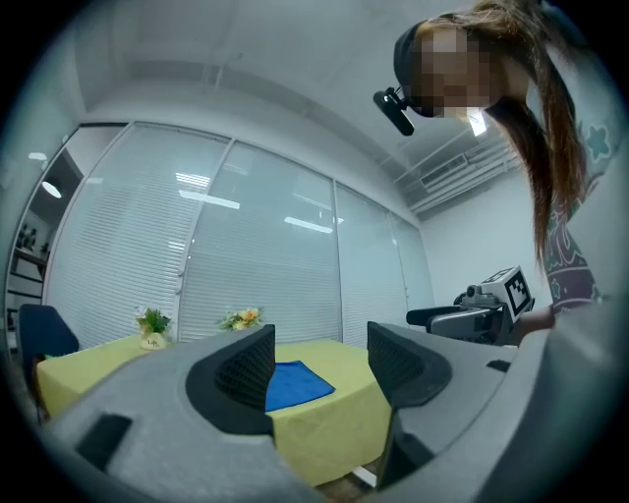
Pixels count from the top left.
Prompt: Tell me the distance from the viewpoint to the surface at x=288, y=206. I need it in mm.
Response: Approximately 1143 millimetres.

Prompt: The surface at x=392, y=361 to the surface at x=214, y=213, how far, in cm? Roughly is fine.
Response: Around 108 centimetres.

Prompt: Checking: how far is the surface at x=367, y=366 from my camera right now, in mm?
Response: It's about 486 millimetres away.

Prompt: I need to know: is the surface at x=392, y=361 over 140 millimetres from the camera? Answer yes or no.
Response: No

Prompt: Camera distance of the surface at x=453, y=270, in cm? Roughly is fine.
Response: Looks like 202 centimetres.

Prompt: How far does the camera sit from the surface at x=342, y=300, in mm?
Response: Approximately 1153 millimetres.

